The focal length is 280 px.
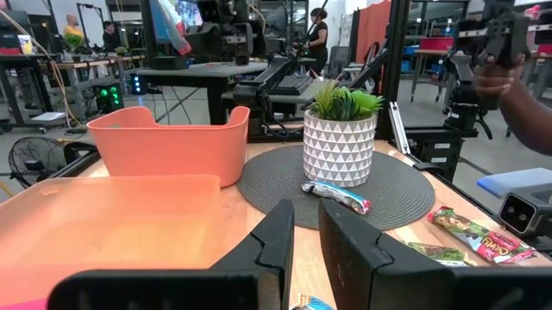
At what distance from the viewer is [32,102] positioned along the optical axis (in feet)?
12.06

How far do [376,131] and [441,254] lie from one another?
487 mm

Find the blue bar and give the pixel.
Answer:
[336, 197]

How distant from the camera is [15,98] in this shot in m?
3.44

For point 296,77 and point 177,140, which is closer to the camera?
point 177,140

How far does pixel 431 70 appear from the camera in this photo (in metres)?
4.79

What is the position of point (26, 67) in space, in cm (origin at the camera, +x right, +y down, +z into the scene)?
(-315.7, -113.3, 346.4)

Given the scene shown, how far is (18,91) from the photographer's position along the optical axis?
3603 mm

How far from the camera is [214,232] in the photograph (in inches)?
15.24

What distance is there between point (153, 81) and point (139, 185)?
90.0cm

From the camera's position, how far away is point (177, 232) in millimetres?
388

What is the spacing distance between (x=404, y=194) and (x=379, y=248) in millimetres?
468

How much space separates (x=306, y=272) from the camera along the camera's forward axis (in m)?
0.32

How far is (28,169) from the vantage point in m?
1.65

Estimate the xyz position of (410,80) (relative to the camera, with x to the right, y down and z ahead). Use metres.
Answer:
(2.381, -1.391, 4.982)

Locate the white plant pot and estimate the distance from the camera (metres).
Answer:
(338, 146), 0.490 metres

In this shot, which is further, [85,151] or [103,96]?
[103,96]

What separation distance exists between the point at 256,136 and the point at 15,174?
1871 mm

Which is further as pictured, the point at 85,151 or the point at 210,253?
the point at 85,151
